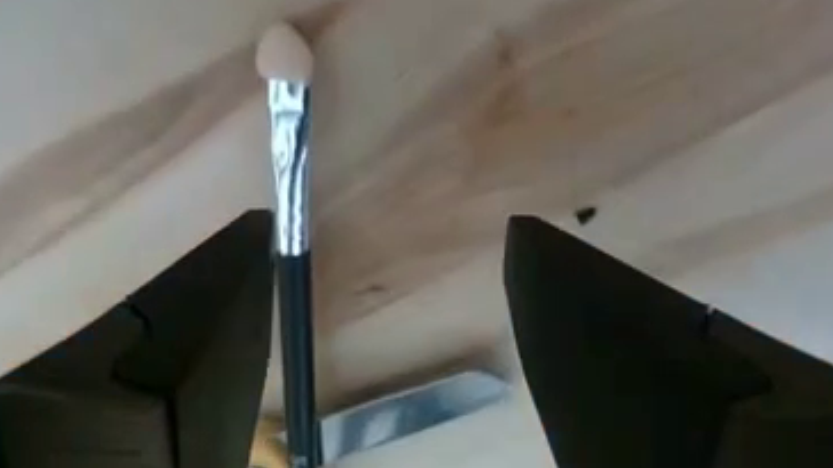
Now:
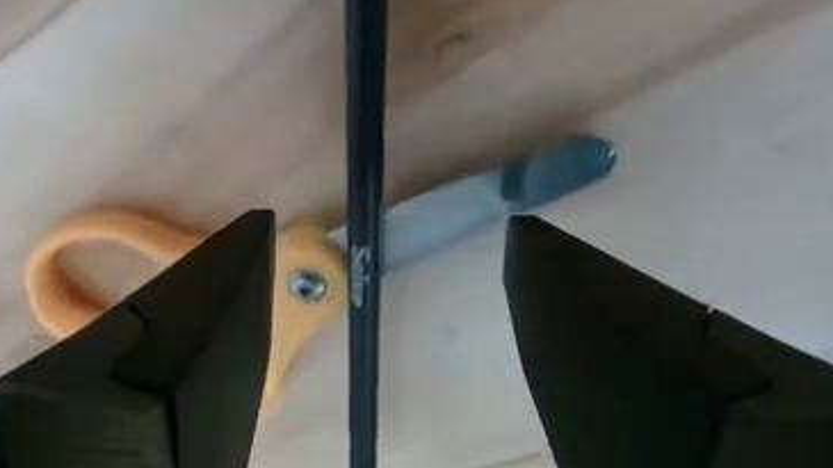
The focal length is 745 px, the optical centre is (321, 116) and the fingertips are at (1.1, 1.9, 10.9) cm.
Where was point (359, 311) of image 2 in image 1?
out of view
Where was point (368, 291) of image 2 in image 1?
out of view
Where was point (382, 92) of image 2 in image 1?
[310, 326]
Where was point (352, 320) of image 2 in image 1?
out of view
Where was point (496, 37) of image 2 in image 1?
[404, 289]
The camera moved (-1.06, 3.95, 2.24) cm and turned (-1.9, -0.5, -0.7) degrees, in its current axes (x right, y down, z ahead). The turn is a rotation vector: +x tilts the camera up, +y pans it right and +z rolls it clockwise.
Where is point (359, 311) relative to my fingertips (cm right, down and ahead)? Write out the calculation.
In image 1: out of view, so can't triangulate
Estimated depth ≈ 13.5 cm
Right of the camera = (x - centre x) × depth / focal length = (359 - 321) × 13.5 / 745 = 0.7 cm
Down from the camera = (y - centre y) × depth / focal length = (311 - 116) × 13.5 / 745 = 3.5 cm
Offset = (right, down, depth) - fingertips = (0.7, 3.5, 13.5) - (1.1, 1.9, 10.9) = (-0.4, 1.6, 2.6) cm
Between the fingers? no
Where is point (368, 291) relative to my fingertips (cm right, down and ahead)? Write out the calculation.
In image 1: out of view, so can't triangulate
Estimated depth ≈ 13.3 cm
Right of the camera = (x - centre x) × depth / focal length = (368 - 321) × 13.3 / 745 = 0.8 cm
Down from the camera = (y - centre y) × depth / focal length = (291 - 116) × 13.3 / 745 = 3.1 cm
Offset = (right, down, depth) - fingertips = (0.8, 3.1, 13.3) - (1.1, 1.9, 10.9) = (-0.3, 1.2, 2.4) cm
Between the fingers? no
